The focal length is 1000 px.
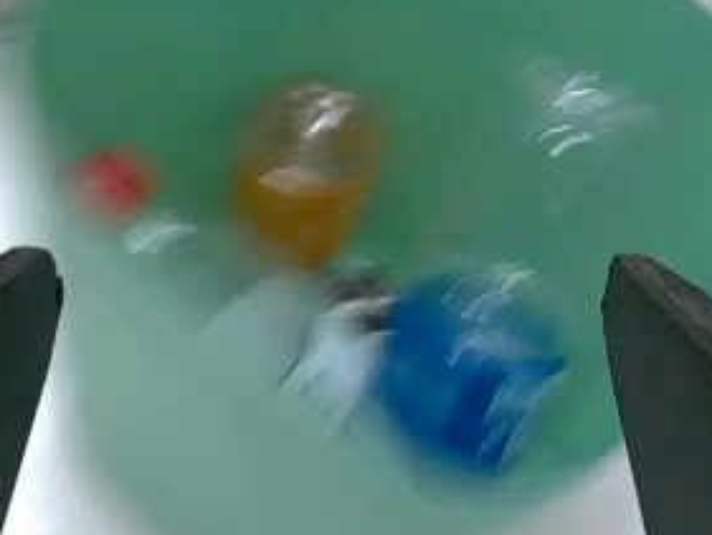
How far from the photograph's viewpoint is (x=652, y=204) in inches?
16.39

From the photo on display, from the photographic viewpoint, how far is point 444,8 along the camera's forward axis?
1.472 feet

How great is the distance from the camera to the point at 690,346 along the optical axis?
0.11 m

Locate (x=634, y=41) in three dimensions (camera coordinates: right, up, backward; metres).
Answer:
(0.118, 0.095, -0.412)

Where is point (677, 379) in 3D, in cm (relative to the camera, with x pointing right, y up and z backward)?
(3.7, -1.3, -11.7)

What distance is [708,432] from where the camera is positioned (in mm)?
107

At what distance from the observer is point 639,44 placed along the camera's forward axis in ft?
1.35

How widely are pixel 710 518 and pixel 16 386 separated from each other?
0.09m

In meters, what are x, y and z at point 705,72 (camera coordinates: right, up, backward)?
(0.141, 0.079, -0.393)

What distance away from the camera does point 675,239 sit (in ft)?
1.31

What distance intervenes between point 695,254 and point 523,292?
0.10 m

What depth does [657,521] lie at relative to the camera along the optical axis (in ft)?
0.42

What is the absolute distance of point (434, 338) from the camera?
42.6 centimetres

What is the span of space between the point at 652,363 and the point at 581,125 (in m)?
0.33

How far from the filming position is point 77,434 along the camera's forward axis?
1.546 ft

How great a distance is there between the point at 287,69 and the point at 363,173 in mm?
82
